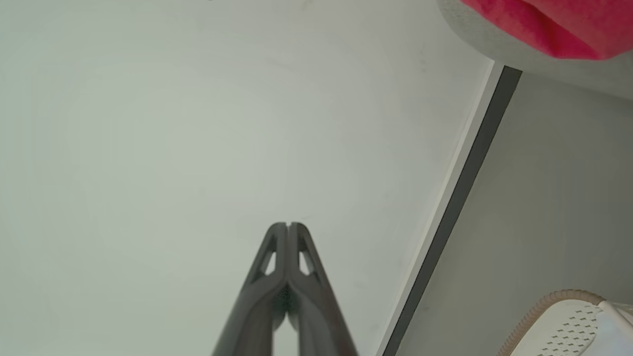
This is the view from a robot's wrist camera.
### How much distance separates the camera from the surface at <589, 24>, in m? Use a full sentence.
From where the picture was taken, the surface at <589, 24> is about 0.178 m away.

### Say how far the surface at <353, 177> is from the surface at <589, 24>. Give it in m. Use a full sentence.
As the crow flies, the surface at <353, 177> to the surface at <589, 24> is 0.548 m.

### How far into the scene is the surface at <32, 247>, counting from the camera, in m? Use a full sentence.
In camera coordinates, the surface at <32, 247> has a depth of 0.675 m.

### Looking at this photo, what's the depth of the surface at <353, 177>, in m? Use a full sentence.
From the lens, the surface at <353, 177> is about 0.717 m away.

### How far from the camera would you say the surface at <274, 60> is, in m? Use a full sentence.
The distance between the lens and the surface at <274, 60> is 0.598 m.

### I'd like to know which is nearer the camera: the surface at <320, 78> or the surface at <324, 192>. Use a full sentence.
Of the surface at <324, 192> and the surface at <320, 78>, the one nearer the lens is the surface at <320, 78>.

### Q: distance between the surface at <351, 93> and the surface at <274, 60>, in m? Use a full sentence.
Measured in 3D, the distance from the surface at <351, 93> to the surface at <274, 60> is 0.156 m.

